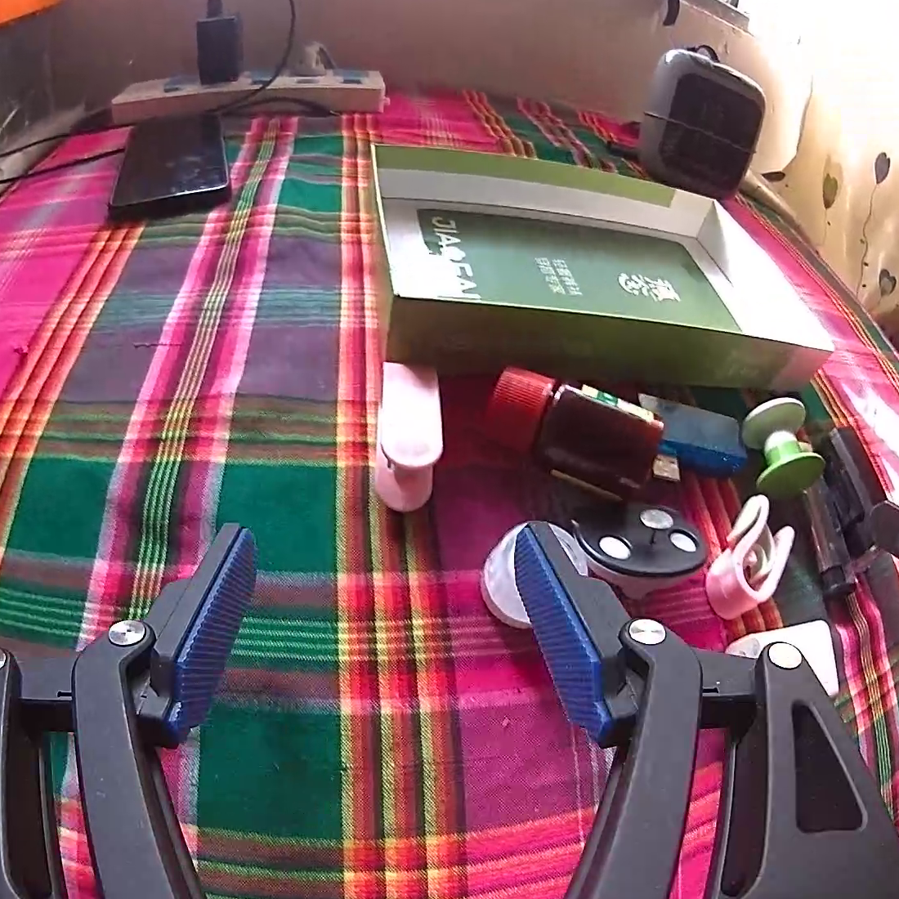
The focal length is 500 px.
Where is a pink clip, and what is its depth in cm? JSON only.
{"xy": [410, 436], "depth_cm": 14.3}
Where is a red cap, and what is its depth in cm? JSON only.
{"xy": [520, 408], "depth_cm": 15.1}
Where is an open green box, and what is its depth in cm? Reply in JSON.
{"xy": [572, 272], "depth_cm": 24.4}
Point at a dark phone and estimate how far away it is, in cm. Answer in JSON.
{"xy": [172, 174], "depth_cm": 27.0}
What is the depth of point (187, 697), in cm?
6.7
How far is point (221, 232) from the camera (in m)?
0.245
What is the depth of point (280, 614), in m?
0.128
